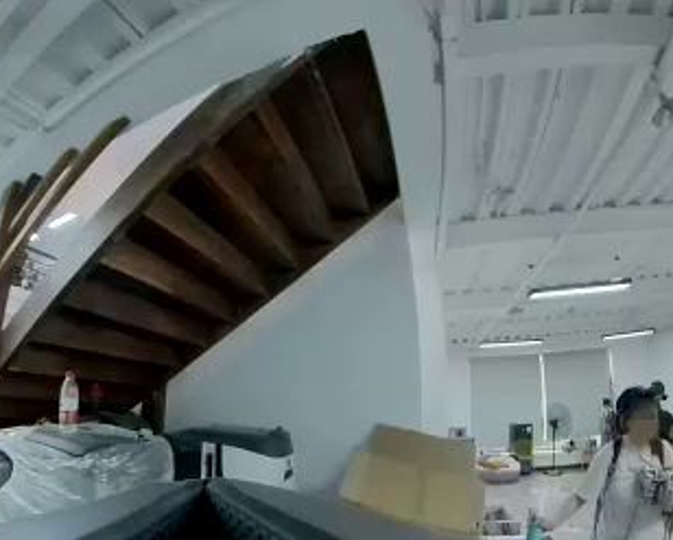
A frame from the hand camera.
Which of the spot at pixel (215,195) and the spot at pixel (180,361) is the camera farther from?
Answer: the spot at pixel (180,361)
Which of the spot at pixel (352,433) and the spot at pixel (252,119) is the camera farther from?
Answer: the spot at pixel (352,433)
Which of the spot at pixel (374,215) and the spot at pixel (449,42) is the camera farther from?
Answer: the spot at pixel (374,215)
Tell me the distance between the spot at pixel (215,195) and the spot at pixel (280,12).
Answer: 0.72 meters
